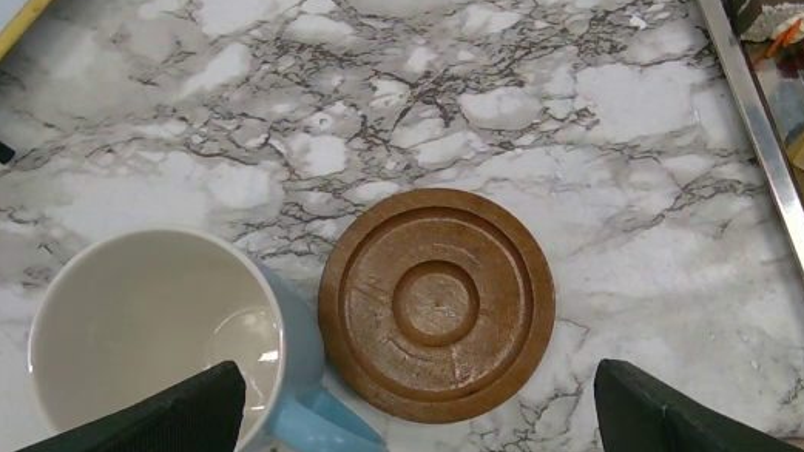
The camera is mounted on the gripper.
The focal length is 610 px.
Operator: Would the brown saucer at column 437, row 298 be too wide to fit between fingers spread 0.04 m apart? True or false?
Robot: True.
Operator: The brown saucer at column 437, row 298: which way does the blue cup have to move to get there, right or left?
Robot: Right.
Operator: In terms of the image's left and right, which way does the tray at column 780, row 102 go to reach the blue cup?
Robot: Left.
